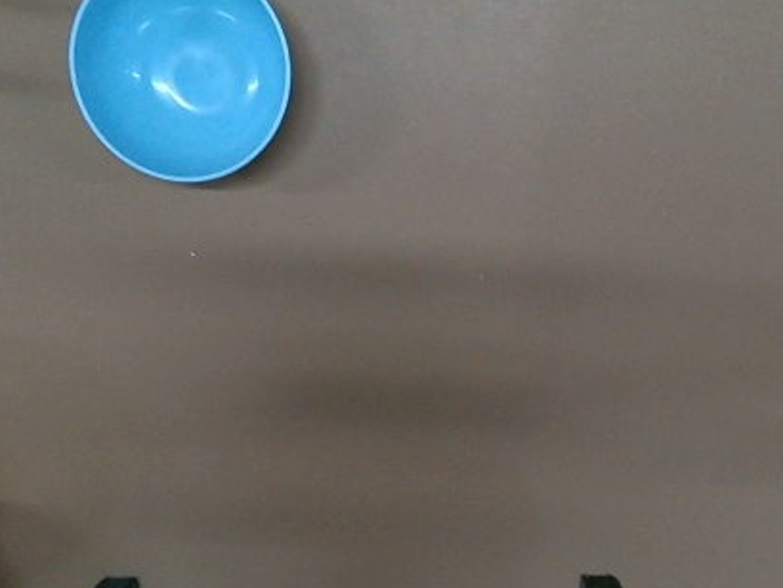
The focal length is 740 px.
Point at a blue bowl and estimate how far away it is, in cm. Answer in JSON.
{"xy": [180, 63], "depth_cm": 47.9}
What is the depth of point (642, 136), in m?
0.498
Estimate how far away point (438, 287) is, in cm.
52.7
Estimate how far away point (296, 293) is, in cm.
53.0
